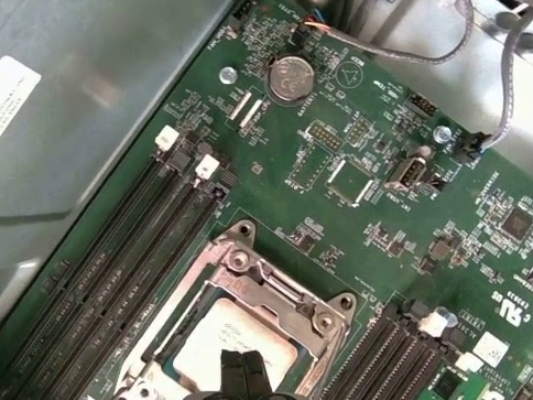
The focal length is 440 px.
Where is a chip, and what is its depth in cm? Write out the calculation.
Location: (517, 225)
Opposite edges: (510, 234), (526, 212)
Size in pixels = sqrt((526 - 510)^2 + (234 - 212)^2) = 27 px
Actual size: about 1.3 cm
Depth = focal length * actual size / size in pixels = 440 * 1.3 / 27 = 21.2 cm
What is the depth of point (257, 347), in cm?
18.6
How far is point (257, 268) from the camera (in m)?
0.191
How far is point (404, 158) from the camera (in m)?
0.197
